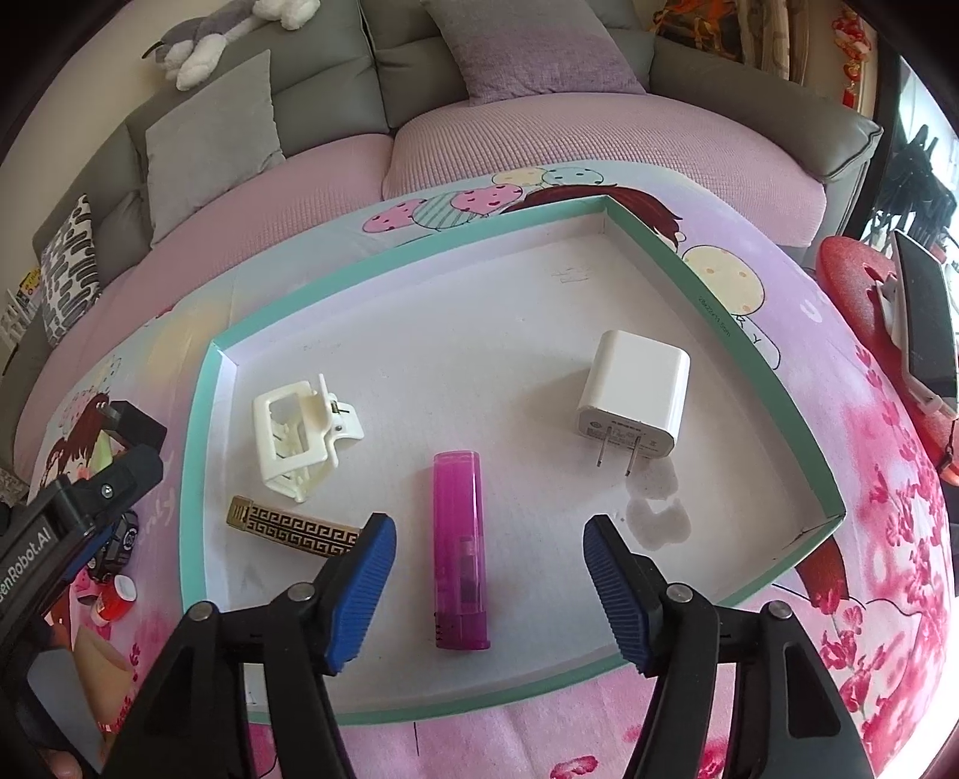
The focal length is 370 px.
If air were blown at the white plug charger from the photo's middle outward, which way would the white plug charger be pushed, right or left? Right.
When the slim pink lighter and the white plug charger are slid together sideways, which edge of the white plug charger makes contact, right or left? Left.
